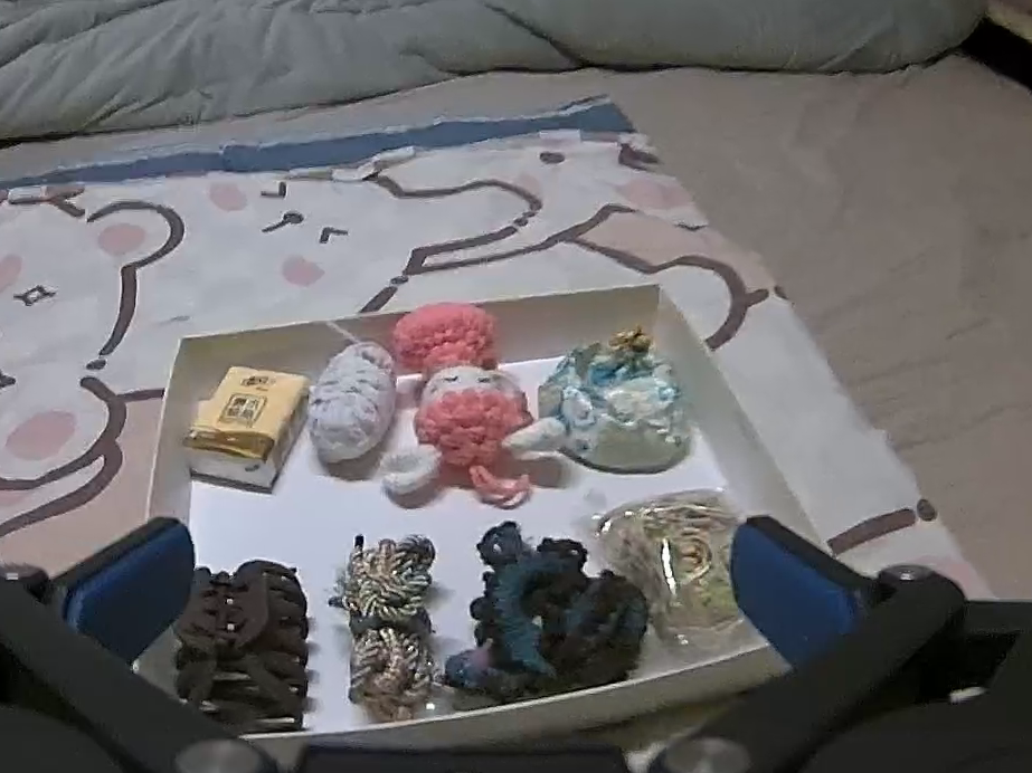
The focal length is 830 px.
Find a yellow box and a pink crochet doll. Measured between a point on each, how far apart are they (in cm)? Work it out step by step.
Yellow box: pixel (243, 432), depth: about 46.5 cm
Pink crochet doll: pixel (473, 418), depth: about 44.8 cm
Offset in the image plane: about 13.3 cm
Depth offset = 46.5 - 44.8 = 1.7 cm
Straight-line distance = sqrt(offset in the image plane^2 + depth offset^2) = sqrt(13.3^2 + 1.7^2) = 13.4 cm
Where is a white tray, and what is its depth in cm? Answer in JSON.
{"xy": [305, 523], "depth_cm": 44.6}
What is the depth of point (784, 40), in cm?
100.0
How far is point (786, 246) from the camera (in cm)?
69.8
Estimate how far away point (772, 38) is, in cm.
99.8
